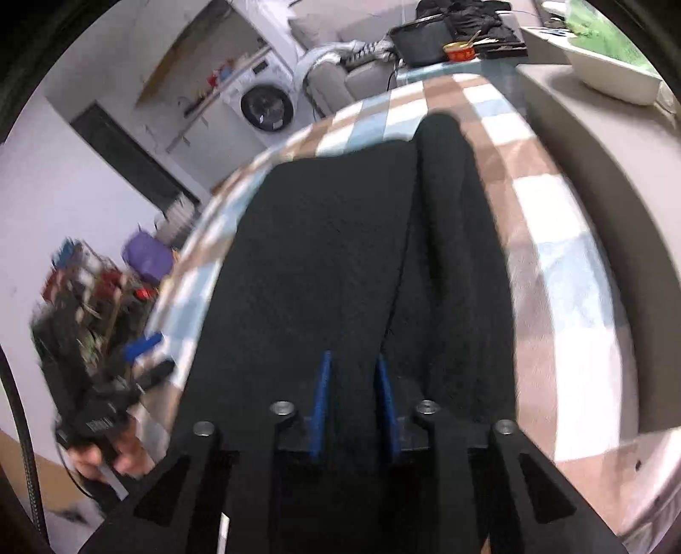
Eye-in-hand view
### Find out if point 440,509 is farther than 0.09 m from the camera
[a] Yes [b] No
[b]

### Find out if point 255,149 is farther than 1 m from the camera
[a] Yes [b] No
[a]

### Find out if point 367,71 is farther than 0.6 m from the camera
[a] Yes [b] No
[a]

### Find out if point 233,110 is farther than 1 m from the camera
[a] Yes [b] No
[a]

